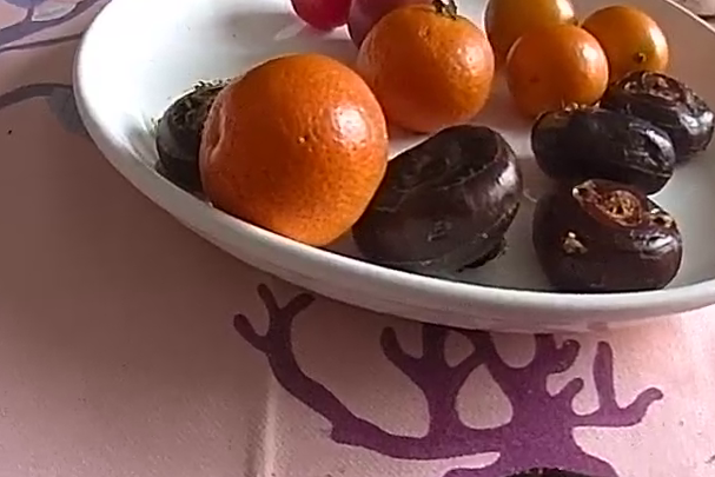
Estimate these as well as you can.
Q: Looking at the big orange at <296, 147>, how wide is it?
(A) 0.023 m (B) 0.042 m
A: (B) 0.042 m
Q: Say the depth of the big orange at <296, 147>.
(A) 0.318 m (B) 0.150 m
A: (B) 0.150 m
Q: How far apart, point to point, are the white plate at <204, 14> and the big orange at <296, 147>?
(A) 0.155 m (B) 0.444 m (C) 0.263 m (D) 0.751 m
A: (A) 0.155 m
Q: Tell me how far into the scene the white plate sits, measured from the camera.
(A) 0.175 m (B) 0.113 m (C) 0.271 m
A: (C) 0.271 m
